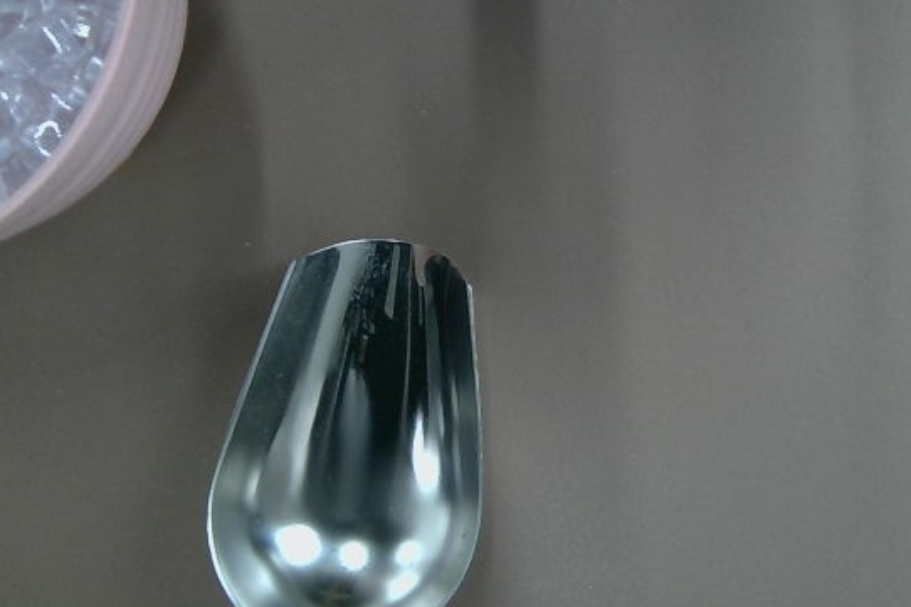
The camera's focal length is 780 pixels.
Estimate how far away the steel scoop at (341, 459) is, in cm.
28.4
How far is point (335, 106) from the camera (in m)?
0.31
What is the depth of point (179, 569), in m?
0.32
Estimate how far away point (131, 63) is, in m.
0.23
